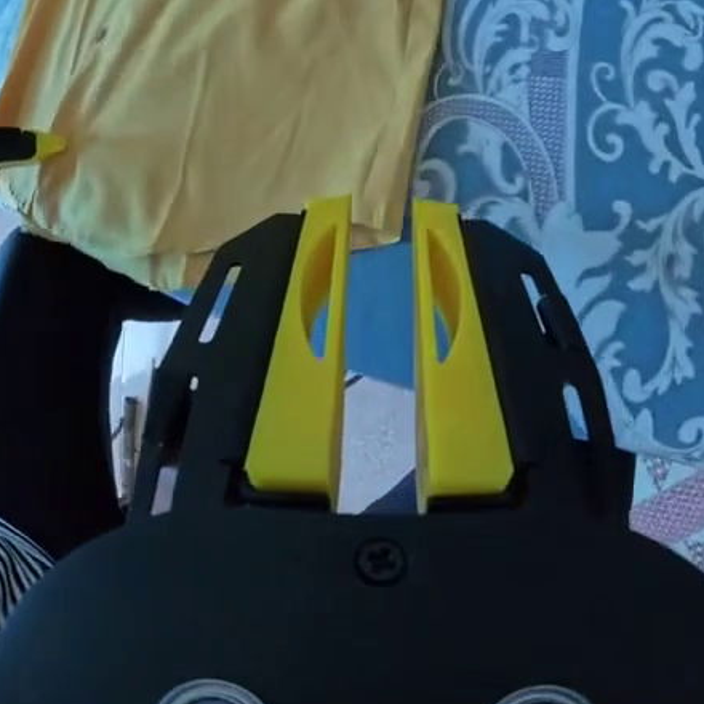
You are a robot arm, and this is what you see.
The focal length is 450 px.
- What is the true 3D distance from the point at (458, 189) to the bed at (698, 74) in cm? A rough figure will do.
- About 14 centimeters
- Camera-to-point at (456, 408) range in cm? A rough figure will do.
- About 7 centimeters
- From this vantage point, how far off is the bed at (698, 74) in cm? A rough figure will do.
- About 15 centimeters
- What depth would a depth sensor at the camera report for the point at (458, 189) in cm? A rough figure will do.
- About 21 centimeters
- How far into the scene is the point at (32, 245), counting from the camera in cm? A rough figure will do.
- About 42 centimeters
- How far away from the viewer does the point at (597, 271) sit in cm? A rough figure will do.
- About 19 centimeters
